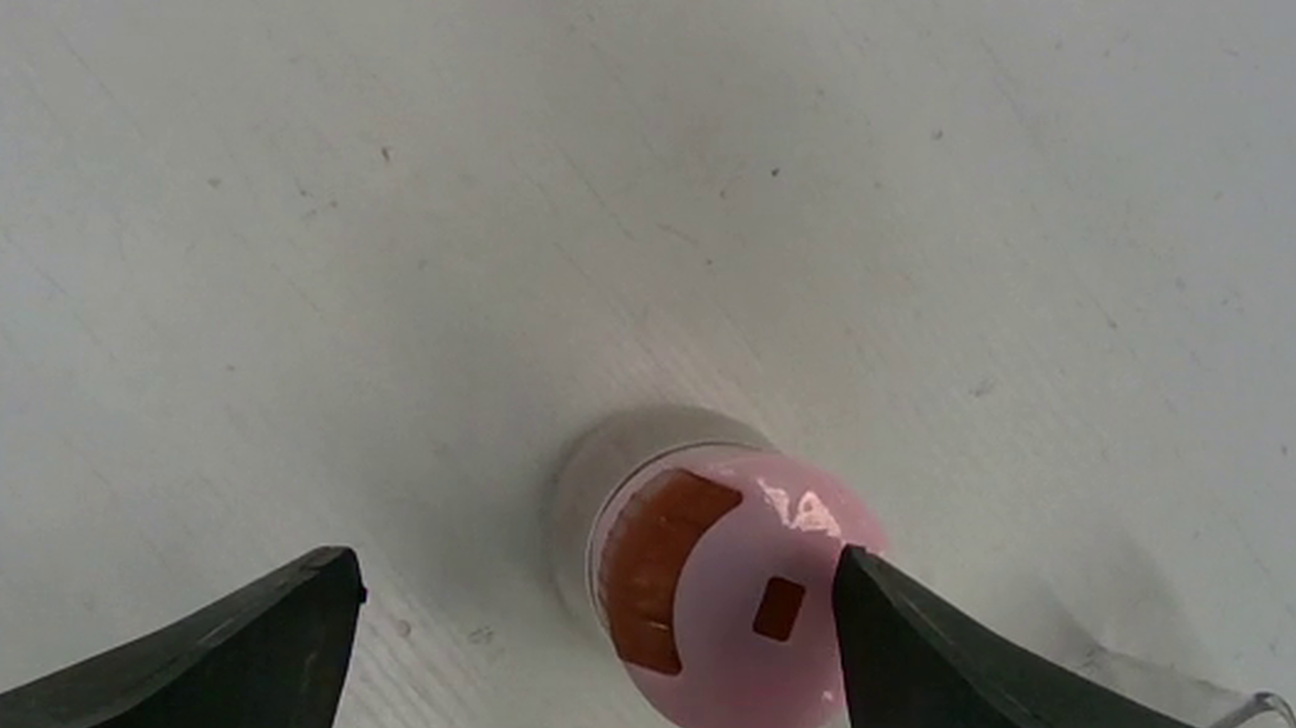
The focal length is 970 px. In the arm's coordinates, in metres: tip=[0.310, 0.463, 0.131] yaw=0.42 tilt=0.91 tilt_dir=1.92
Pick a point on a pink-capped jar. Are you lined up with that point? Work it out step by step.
Pink-capped jar: at (709, 584)
Spot straight below the gripper: (593, 569)
Error right in the picture ≈ 0.018 m
Error up in the picture ≈ -0.001 m
Picture right, in the arm's axes = (cos(yaw), sin(yaw)) = (cos(0.42), sin(0.42)) = (0.913, 0.408)
Picture up, in the arm's axes = (-sin(yaw), cos(yaw)) = (-0.408, 0.913)
Move = error right · picture right + error up · picture up = 0.018 · (0.913, 0.408) + (-0.001) · (-0.408, 0.913) = (0.017, 0.006) m
Target = tip + move = (0.310, 0.463) + (0.017, 0.006) = (0.327, 0.469) m
Distance to move = √(0.017² + 0.006²) = 0.018 m
Lined up (within 0.02 m)? 0.018 < 0.02, so yes
